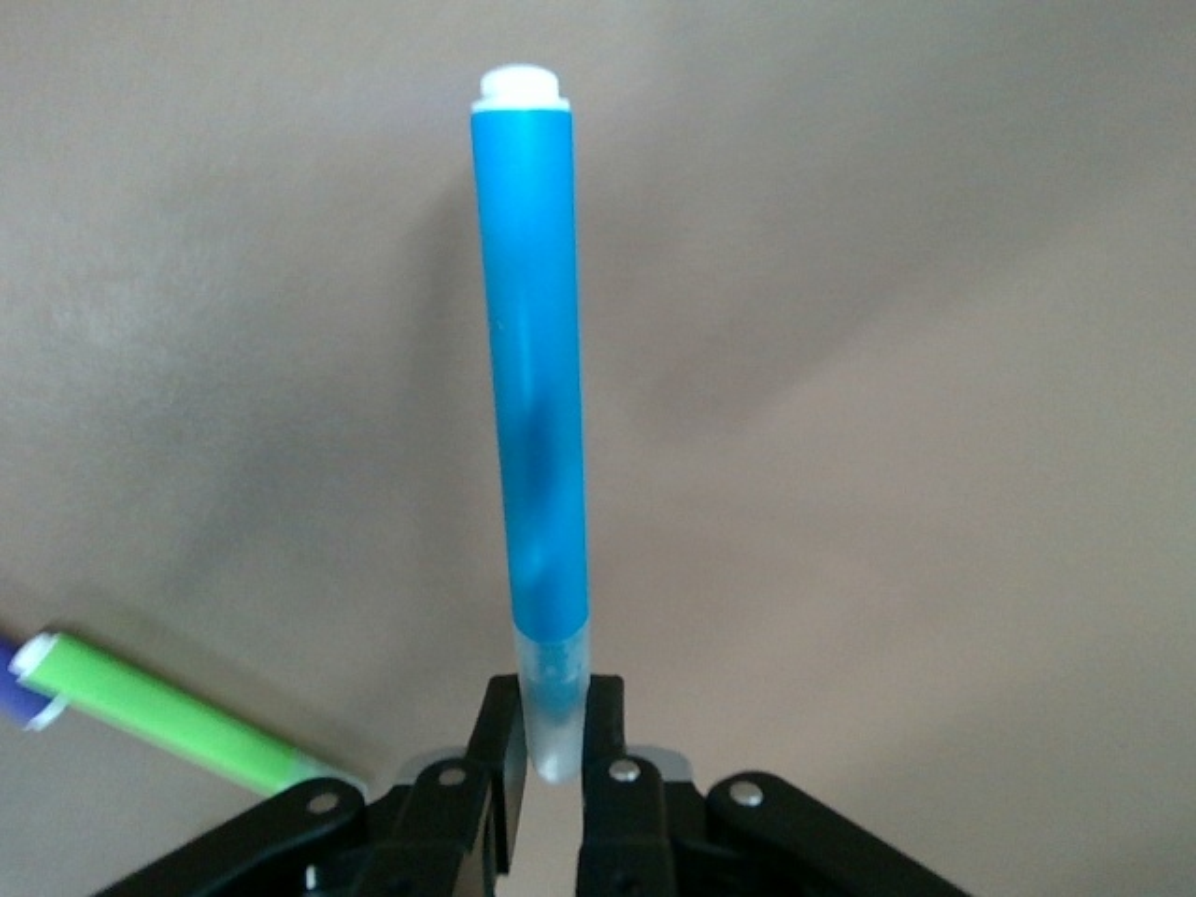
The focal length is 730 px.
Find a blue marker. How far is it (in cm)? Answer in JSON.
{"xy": [533, 430], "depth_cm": 12.0}
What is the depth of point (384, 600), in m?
0.251
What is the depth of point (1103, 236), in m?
0.218
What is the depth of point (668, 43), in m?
0.177
